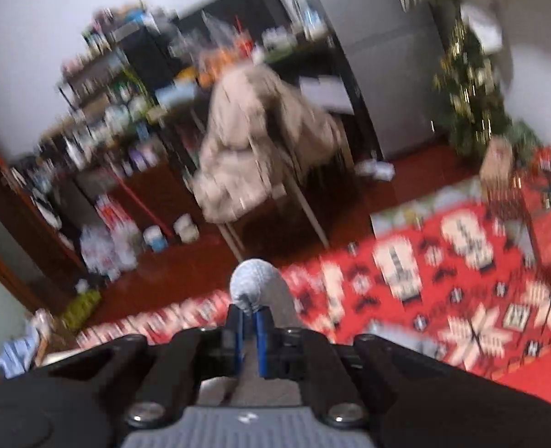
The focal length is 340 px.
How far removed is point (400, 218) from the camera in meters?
1.34

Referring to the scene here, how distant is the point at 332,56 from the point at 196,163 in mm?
909

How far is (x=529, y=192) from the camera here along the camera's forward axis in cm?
83.9

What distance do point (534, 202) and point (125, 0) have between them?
7.584 feet

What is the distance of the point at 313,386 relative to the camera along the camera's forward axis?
2.56 inches

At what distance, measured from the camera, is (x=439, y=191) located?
135.0cm

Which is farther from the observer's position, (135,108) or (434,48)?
(135,108)

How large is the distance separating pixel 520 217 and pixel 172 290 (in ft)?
5.27

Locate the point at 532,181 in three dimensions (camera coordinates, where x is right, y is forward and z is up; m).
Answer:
(0.849, 0.879, 0.142)

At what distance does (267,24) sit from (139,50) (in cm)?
75.7

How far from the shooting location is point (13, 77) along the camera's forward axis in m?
1.84

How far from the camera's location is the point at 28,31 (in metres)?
1.66

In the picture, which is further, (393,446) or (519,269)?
(519,269)

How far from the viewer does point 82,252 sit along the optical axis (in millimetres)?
2229

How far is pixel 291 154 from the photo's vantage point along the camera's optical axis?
1.25 meters

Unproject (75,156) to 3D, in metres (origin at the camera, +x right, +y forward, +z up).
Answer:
(-1.291, 1.917, 0.452)

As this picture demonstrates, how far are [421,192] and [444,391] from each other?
1491 millimetres

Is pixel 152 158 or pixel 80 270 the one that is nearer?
pixel 152 158

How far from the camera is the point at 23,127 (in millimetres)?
2072

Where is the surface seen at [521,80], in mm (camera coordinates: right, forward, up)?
(962, 974, 551)

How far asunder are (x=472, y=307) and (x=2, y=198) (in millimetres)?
3239

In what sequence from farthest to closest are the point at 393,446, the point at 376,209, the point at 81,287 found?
the point at 81,287, the point at 376,209, the point at 393,446

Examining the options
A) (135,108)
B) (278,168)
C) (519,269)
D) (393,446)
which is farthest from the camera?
(135,108)
